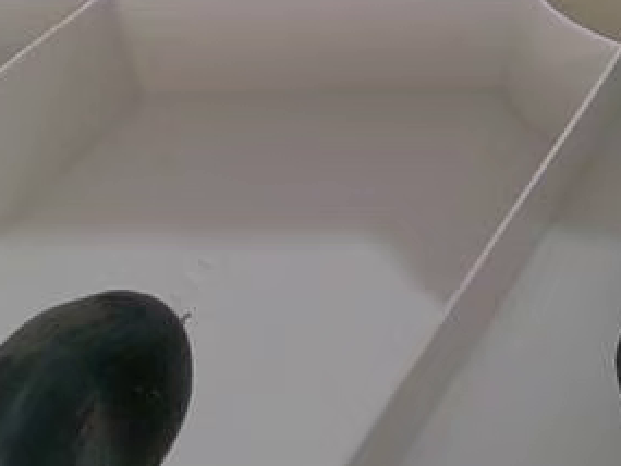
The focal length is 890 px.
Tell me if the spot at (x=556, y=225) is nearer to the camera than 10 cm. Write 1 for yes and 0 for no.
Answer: 0
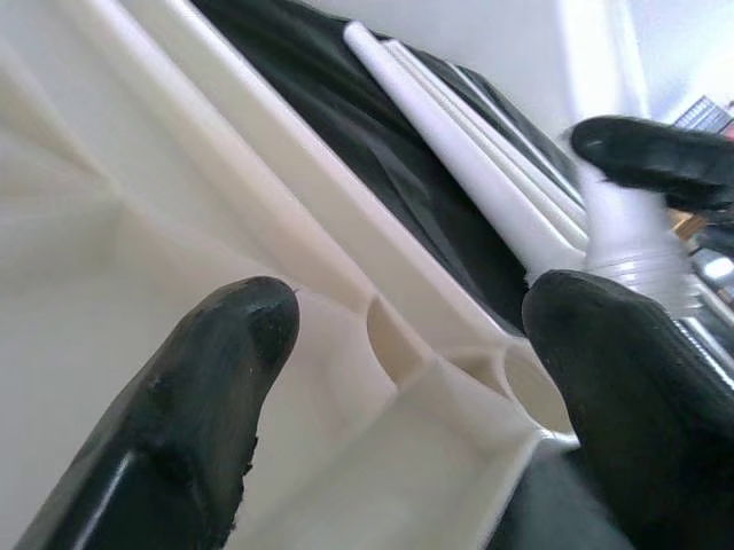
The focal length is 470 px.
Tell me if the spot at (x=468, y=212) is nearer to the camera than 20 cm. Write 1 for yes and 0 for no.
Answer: 0
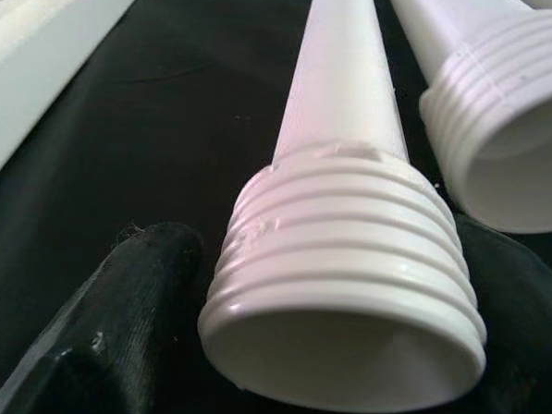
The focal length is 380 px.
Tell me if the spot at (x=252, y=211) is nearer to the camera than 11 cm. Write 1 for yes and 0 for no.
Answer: 1
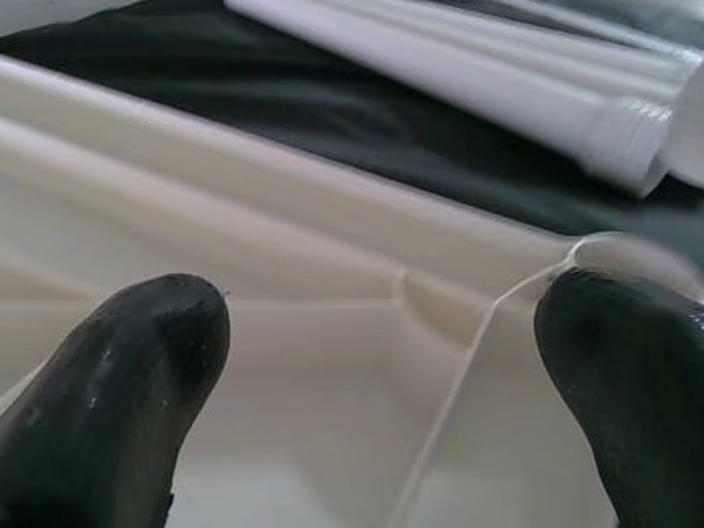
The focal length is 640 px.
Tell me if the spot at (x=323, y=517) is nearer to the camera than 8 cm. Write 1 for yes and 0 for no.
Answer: 0
